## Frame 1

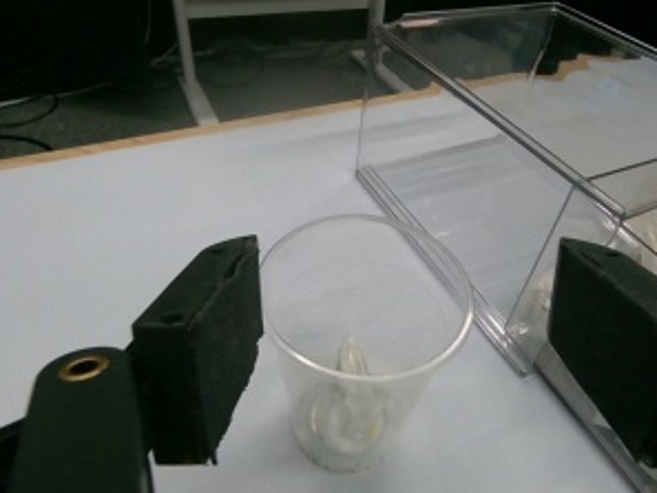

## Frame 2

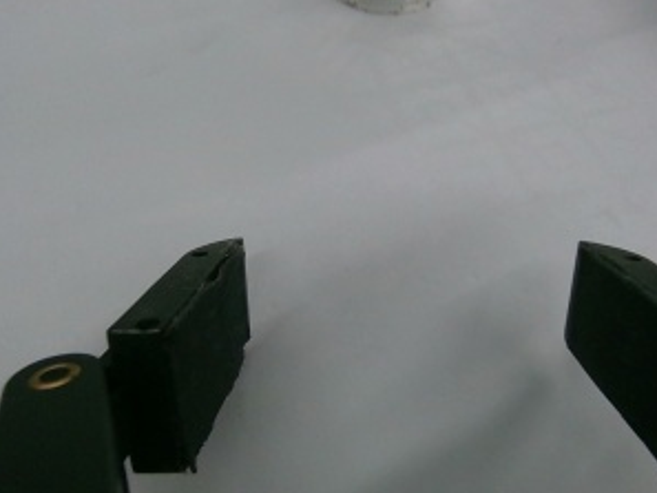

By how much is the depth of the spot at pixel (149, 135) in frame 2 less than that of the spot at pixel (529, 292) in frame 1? 0.070 metres.
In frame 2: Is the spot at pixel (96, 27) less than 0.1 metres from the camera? No.
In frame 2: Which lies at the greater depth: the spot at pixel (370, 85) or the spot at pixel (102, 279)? The spot at pixel (370, 85).
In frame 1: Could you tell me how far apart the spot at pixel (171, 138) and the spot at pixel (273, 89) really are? Approx. 1.521 metres.
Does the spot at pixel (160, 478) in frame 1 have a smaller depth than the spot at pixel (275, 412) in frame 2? No.
